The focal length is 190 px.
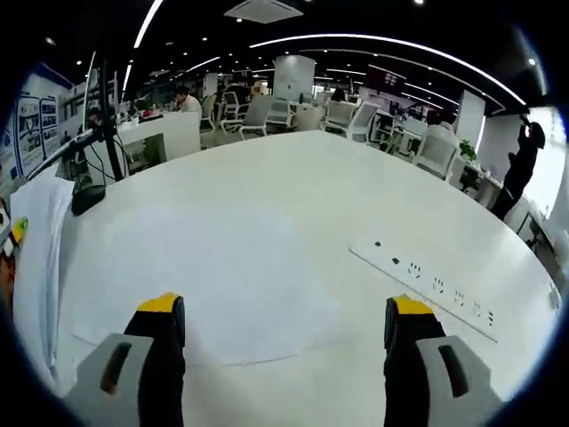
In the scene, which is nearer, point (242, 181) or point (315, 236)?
point (315, 236)

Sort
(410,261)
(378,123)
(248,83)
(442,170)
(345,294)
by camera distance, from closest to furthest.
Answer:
(345,294), (410,261), (442,170), (378,123), (248,83)

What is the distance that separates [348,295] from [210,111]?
285.7cm

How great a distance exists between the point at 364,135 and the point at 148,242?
7.053ft

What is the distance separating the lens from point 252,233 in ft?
0.708

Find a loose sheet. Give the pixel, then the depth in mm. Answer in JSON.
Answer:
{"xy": [204, 276], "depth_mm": 161}

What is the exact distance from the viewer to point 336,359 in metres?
0.107

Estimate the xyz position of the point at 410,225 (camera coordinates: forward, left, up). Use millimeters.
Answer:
(255, -204, -16)

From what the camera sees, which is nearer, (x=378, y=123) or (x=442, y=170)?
(x=442, y=170)

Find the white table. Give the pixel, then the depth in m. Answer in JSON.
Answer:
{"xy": [293, 191], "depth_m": 0.303}

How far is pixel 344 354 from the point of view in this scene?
0.111m

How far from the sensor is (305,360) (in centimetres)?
10.8

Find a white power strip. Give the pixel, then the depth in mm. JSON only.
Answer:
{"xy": [436, 289], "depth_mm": 155}

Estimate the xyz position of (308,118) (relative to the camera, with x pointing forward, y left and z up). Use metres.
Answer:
(2.900, -0.400, 1.669)

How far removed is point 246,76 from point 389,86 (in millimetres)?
3670

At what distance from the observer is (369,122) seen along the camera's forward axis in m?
1.667

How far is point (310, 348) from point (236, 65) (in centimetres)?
540.5

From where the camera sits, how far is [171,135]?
1.457 meters

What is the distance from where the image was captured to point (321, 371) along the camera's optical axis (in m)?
0.100

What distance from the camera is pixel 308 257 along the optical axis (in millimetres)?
193
